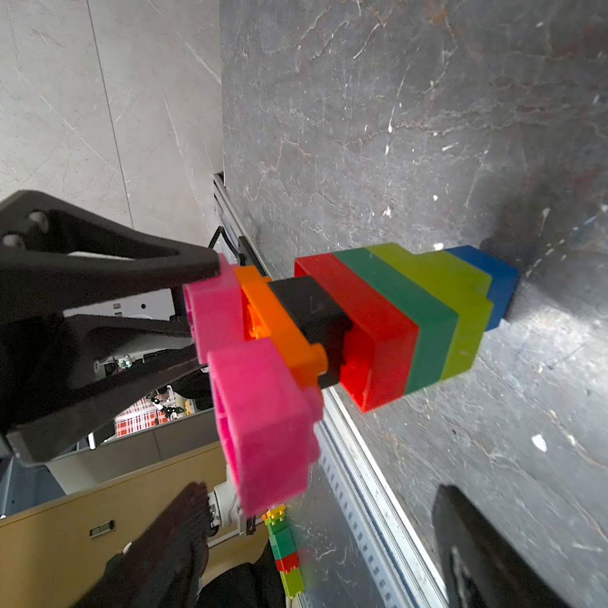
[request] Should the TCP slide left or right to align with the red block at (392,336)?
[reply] right
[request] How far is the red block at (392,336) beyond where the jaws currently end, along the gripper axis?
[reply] ~4.6 cm
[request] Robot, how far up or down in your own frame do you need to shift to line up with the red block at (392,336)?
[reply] 2.2 cm up
